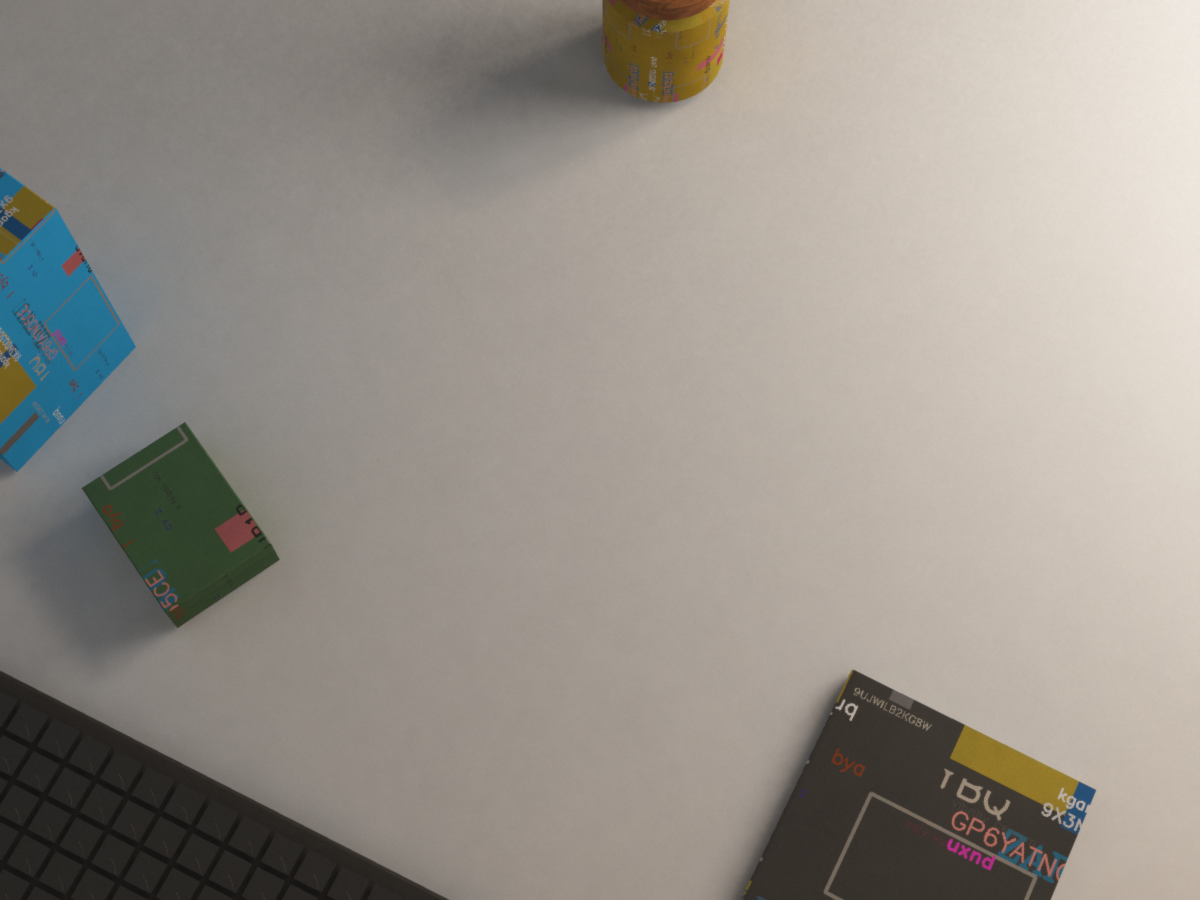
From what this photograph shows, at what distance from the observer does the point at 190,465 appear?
94.4cm

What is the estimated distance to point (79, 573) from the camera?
0.95 m

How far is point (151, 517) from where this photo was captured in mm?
933

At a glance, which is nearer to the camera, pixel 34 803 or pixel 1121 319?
pixel 34 803

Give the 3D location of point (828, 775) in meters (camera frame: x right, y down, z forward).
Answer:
(0.117, 0.167, 0.897)

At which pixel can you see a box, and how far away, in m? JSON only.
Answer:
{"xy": [181, 524], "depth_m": 0.931}

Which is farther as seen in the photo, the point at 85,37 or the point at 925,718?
the point at 85,37

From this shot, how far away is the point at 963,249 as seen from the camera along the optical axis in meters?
1.02

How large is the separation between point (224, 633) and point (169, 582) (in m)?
0.04

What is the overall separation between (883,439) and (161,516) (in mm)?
398

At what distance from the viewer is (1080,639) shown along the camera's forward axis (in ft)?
3.07

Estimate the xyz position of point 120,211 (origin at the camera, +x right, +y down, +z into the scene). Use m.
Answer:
(-0.284, -0.141, 1.035)

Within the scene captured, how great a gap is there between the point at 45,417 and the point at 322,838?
11.11 inches

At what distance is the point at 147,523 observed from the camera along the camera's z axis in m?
0.93

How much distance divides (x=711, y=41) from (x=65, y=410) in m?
0.42

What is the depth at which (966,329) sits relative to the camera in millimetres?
1006

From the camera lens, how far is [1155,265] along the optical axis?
1021 mm

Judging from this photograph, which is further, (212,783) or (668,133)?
(668,133)
